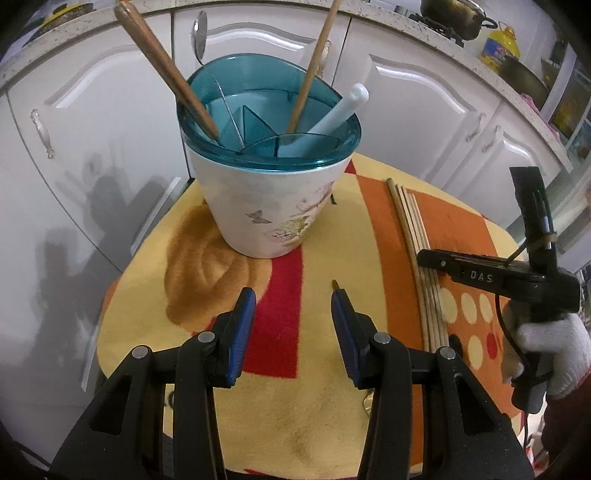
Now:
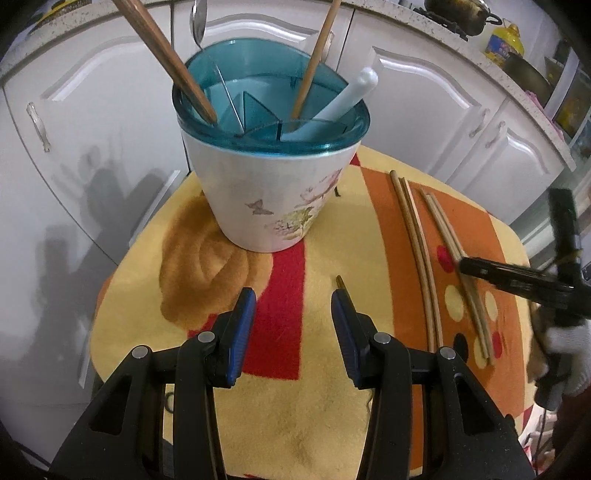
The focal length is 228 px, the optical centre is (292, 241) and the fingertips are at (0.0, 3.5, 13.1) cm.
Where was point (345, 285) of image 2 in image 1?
[341, 289]
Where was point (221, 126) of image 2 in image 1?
[222, 140]
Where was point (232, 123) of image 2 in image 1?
[232, 137]
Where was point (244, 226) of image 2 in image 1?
[244, 233]
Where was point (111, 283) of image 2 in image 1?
[117, 288]
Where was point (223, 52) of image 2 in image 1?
[223, 68]
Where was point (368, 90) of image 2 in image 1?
[360, 104]
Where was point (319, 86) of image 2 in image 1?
[314, 100]
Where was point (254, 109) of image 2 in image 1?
[253, 124]
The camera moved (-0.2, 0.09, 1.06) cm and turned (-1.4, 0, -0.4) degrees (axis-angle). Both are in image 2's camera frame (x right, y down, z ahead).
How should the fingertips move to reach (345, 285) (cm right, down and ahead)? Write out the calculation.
In image 1: (341, 289)
Lens distortion: small
Corrected for the turn = (341, 289) rotated by (1.4, 0, 0.4) degrees = (340, 284)
Parallax in x = 340 - 345 = -5 px, too small to triangulate
Depth by eye ≈ 18.9 cm
Right of the camera ≈ 4.5 cm
Down from the camera ≈ 3.8 cm
From the fingertips = (right, down, depth) - fingertips = (4.5, 3.8, 18.9) - (0.0, 3.5, 13.1) = (4.5, 0.3, 5.8) cm
Is that point where the fingertips would close? no
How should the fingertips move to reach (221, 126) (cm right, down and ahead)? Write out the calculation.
In image 1: (222, 140)
Lens distortion: too large to triangulate
Depth by eye ≈ 14.2 cm
Right of the camera ≈ -5.1 cm
Down from the camera ≈ -8.3 cm
From the fingertips = (right, down, depth) - fingertips = (-5.1, -8.3, 14.2) - (0.0, 3.5, 13.1) = (-5.1, -11.8, 1.1) cm
Is that point where the fingertips would close? no
